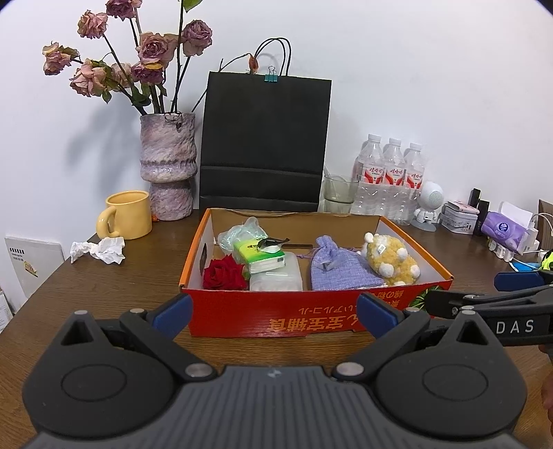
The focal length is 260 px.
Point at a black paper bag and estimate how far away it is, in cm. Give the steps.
Position in the image: (264, 138)
Edge pixels: (201, 140), (325, 151)
Apparent size = sqrt((325 - 201)^2 + (151 - 140)^2) = 124 px
True size: about 25.3 cm
Distance = focal length * true size / apparent size = 260 * 25.3 / 124 = 53.0 cm
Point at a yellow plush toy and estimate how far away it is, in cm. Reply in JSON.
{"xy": [392, 259], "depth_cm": 31.6}
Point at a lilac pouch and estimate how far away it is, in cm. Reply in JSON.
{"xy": [337, 269], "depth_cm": 35.7}
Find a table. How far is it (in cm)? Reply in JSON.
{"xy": [104, 297], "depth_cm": 29.9}
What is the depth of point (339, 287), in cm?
32.8
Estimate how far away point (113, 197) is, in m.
0.469
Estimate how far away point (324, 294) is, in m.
0.250
